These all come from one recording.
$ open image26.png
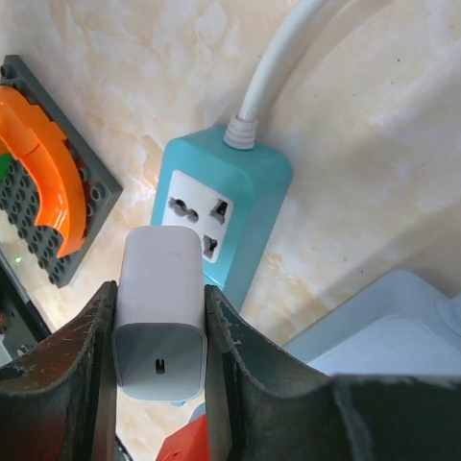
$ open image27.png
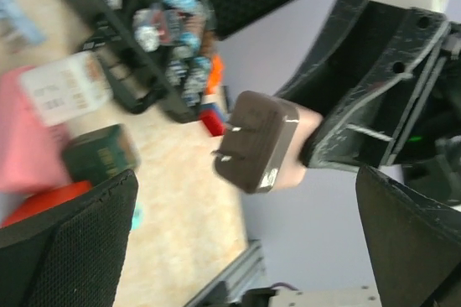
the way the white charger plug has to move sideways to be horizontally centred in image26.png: right.
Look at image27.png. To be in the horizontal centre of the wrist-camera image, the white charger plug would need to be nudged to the right.
